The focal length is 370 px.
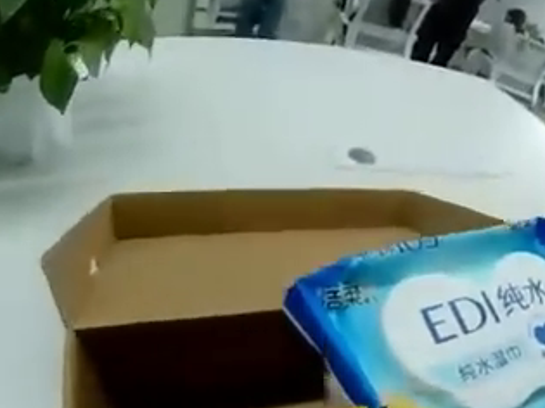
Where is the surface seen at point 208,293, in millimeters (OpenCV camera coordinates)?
(-39, 51, 211)

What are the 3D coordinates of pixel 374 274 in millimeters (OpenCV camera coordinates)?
(43, 30, 148)

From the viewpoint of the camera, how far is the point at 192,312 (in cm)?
18.8

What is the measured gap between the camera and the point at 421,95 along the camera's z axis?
75.4cm

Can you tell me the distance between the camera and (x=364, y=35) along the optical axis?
2.297 metres

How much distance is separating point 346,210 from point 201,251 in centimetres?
14.9

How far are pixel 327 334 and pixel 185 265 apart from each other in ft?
0.501

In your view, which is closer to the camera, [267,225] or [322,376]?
[322,376]

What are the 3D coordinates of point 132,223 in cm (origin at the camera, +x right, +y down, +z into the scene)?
(-12.8, 1.4, 31.3)

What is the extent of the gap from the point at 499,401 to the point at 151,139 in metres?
0.486

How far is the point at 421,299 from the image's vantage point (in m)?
0.139

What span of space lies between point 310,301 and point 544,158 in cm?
75.6

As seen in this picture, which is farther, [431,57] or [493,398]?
[431,57]

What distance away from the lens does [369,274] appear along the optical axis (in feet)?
0.487

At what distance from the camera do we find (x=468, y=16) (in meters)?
2.431

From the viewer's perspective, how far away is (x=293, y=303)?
0.147 meters

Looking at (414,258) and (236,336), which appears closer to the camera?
(414,258)

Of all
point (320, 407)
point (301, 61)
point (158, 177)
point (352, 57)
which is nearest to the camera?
point (320, 407)

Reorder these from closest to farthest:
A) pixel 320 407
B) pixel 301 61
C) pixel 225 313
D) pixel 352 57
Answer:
pixel 225 313 < pixel 320 407 < pixel 301 61 < pixel 352 57

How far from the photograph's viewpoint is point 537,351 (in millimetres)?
118

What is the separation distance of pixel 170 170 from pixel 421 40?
281.8 cm

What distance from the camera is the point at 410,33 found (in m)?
2.297

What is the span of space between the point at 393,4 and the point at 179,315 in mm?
2485
